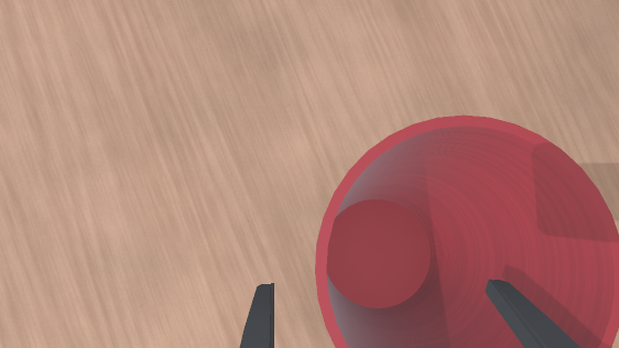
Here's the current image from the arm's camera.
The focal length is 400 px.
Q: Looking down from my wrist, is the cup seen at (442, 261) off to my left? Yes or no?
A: No.
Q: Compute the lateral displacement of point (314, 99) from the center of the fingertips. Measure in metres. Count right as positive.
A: -0.012
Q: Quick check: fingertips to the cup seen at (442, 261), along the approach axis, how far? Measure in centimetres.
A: 5.6
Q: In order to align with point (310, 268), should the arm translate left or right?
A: left
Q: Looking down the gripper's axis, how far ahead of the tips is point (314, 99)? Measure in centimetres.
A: 10.9
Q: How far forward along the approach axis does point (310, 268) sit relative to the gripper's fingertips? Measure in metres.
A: 0.064
